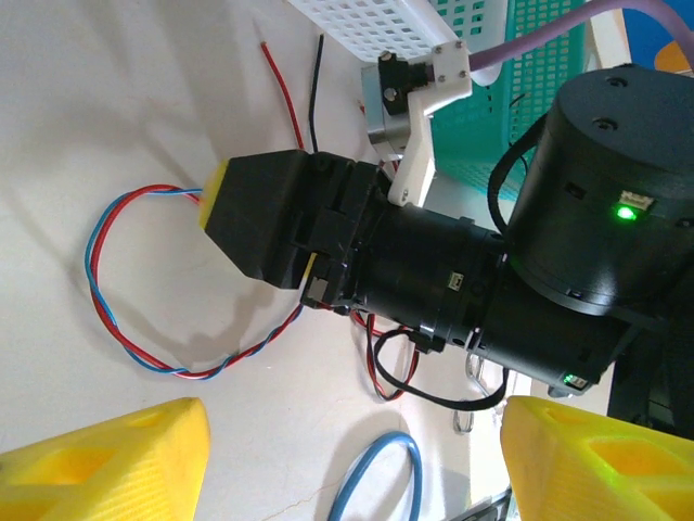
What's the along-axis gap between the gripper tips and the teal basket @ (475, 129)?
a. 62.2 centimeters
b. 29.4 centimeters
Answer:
b
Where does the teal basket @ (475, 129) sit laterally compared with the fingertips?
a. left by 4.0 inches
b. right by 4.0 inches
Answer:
b
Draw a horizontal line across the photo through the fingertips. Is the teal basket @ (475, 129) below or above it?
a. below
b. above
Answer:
b
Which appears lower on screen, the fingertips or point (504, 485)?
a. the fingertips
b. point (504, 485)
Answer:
b
